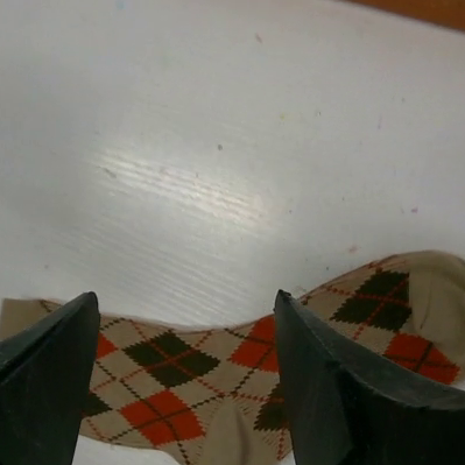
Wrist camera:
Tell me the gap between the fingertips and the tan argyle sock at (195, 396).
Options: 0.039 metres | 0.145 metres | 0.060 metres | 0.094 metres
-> 0.145 metres
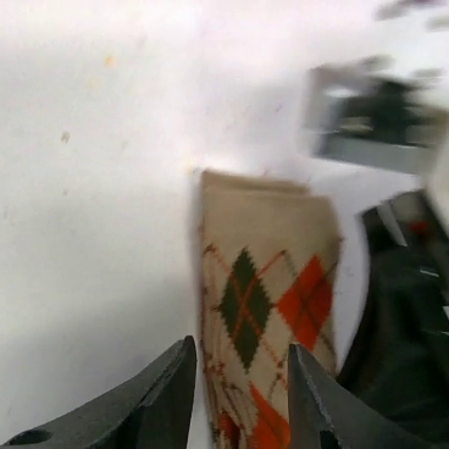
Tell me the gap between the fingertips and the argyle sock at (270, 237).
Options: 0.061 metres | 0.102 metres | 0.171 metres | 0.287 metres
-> 0.102 metres
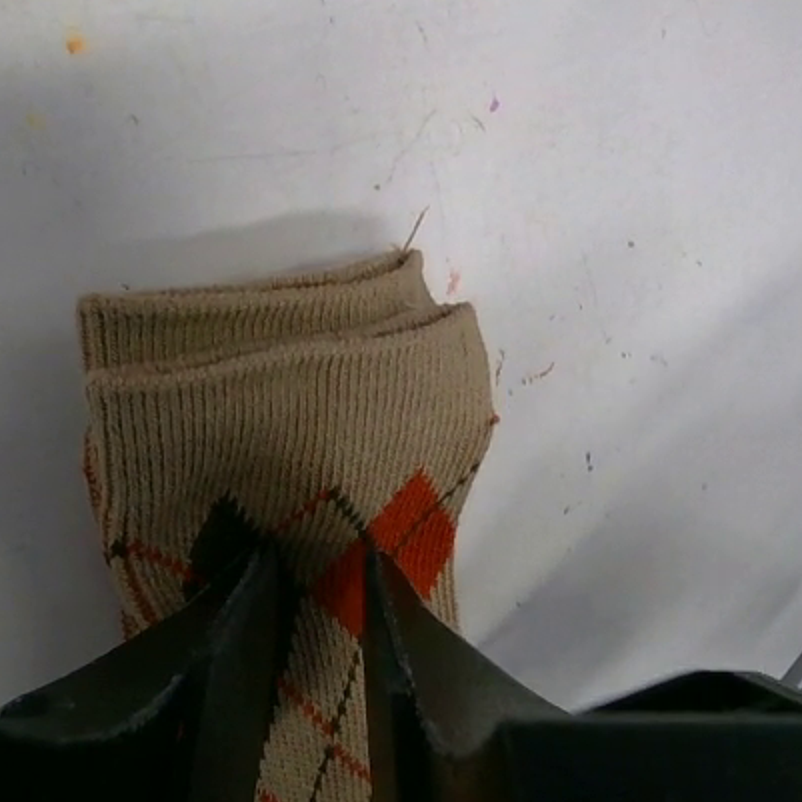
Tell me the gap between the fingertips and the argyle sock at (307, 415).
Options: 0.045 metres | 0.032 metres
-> 0.032 metres
